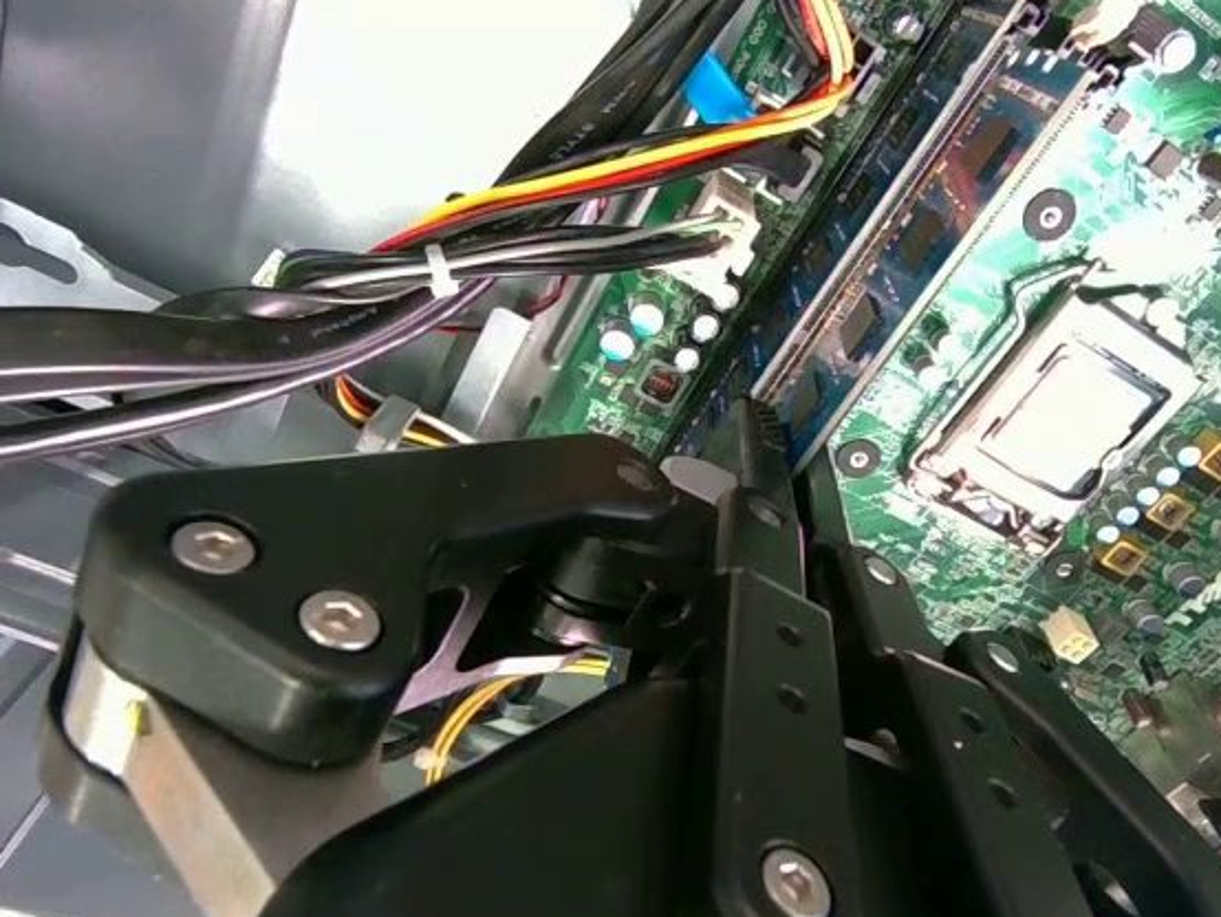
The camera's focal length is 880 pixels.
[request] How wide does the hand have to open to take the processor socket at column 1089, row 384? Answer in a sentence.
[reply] The real-world width of the processor socket at column 1089, row 384 is close to 65 mm.
